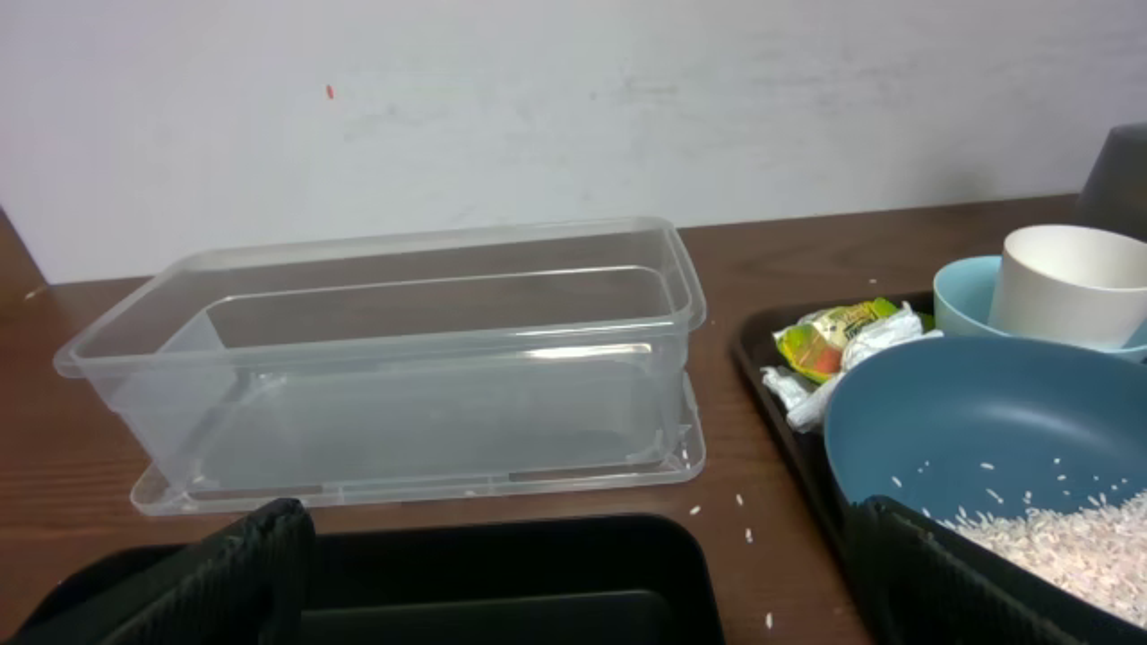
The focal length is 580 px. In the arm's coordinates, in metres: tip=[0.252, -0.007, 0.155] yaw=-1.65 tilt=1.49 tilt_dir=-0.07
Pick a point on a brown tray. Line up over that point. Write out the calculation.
Brown tray: at (755, 348)
Spot straight below the gripper: below the image
Offset right in the image ≈ 0.115 m
Offset up in the image ≈ 0.277 m
Image right, in the arm's axes = (cos(yaw), sin(yaw)) = (cos(-1.65), sin(-1.65)) = (-0.079, -0.997)
Image up, in the arm's axes = (-sin(yaw), cos(yaw)) = (0.997, -0.079)
Move = offset right × image right + offset up × image up = 0.115 × (-0.079, -0.997) + 0.277 × (0.997, -0.079) = (0.267, -0.137) m
Target = tip + move = (0.252, -0.007) + (0.267, -0.137) = (0.519, -0.144) m
Length of the move = √(0.267² + (-0.137)²) = 0.300 m
Lined up already (within 0.02 m)? 0.300 ≥ 0.02, so no
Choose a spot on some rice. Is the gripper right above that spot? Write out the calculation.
Rice: at (1081, 549)
Spot straight below the gripper: below the image
Offset right in the image ≈ 0.214 m
Offset up in the image ≈ 0.104 m
Image right, in the arm's axes = (cos(yaw), sin(yaw)) = (cos(-1.65), sin(-1.65)) = (-0.079, -0.997)
Image up, in the arm's axes = (-sin(yaw), cos(yaw)) = (0.997, -0.079)
Move = offset right × image right + offset up × image up = 0.214 × (-0.079, -0.997) + 0.104 × (0.997, -0.079) = (0.087, -0.222) m
Target = tip + move = (0.252, -0.007) + (0.087, -0.222) = (0.339, -0.229) m
Length of the move = √(0.087² + (-0.222)²) = 0.238 m
Lined up (within 0.02 m)? 0.238 ≥ 0.02, so no
